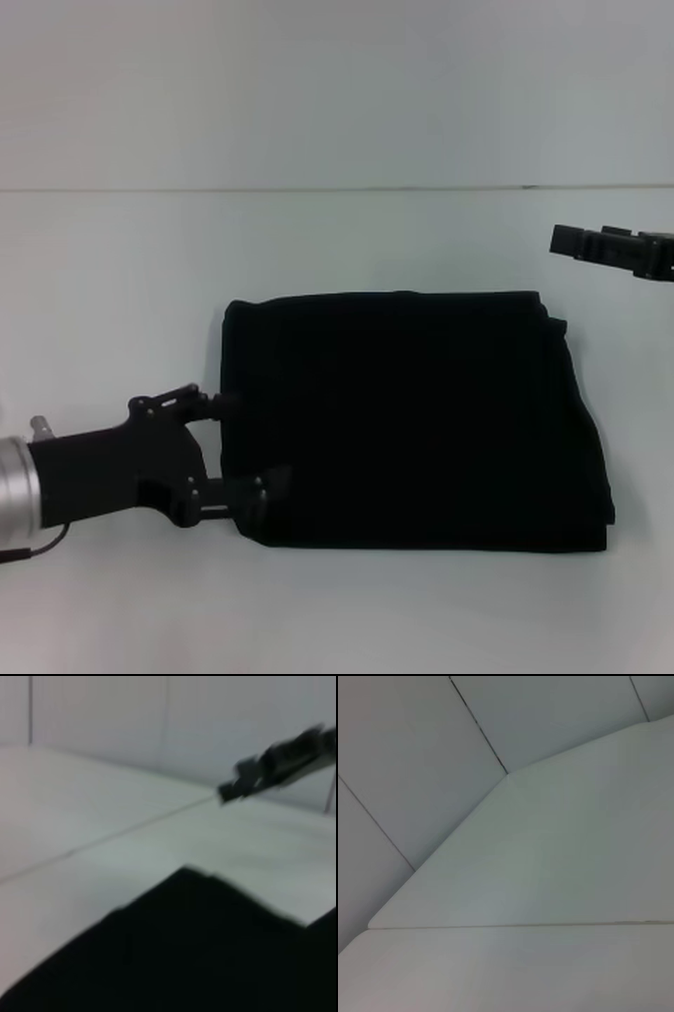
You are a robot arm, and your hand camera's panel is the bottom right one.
How far apart are the bare table at (575, 872) and the spot at (431, 992) in real space, point to point?
Answer: 23.8 cm.
Who is nearer to the camera, the bare table at (575, 872) or the spot at (513, 865)?
Answer: The bare table at (575, 872).
i need the depth for the spot at (386, 915)
Answer: 81.7 cm.
Does the camera see the spot at (431, 992) from a shorter distance than the spot at (561, 819)? Answer yes or no.
Answer: Yes.
